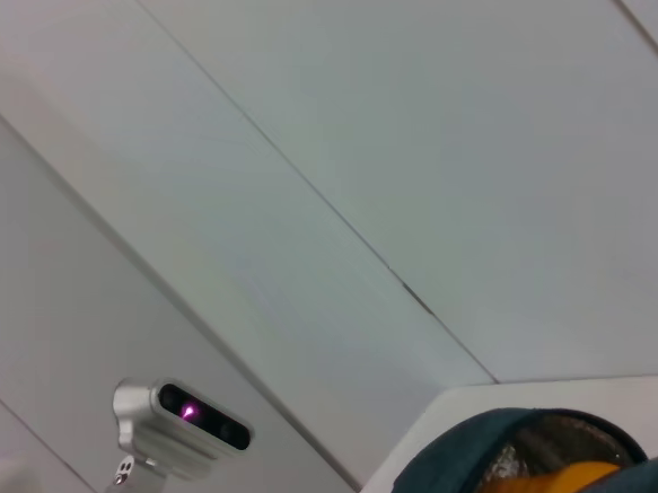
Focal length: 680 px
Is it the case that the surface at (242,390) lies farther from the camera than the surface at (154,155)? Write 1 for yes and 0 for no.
1

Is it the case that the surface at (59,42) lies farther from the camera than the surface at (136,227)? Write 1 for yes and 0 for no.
0

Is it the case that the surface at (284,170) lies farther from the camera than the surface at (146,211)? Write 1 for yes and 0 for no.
0

